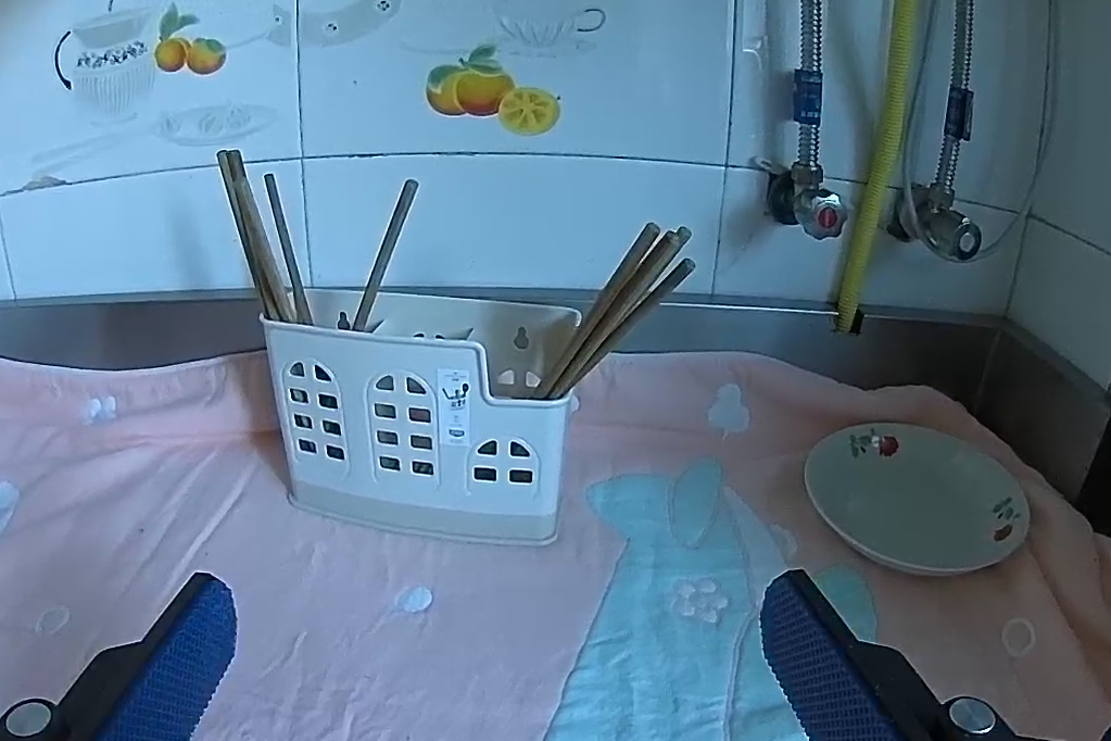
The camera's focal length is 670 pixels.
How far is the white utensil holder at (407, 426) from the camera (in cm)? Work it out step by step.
Physical size ≈ 15.7 cm
Edges: (401, 532), (423, 296)
Size in the image = √((423 - 401)² + (532 - 296)²) = 237 px
Depth = focal length · physical size / size in the image = 670 · 15.7 / 237 = 44.4 cm
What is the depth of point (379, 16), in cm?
43.4
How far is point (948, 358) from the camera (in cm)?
51.4
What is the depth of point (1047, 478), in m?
0.428
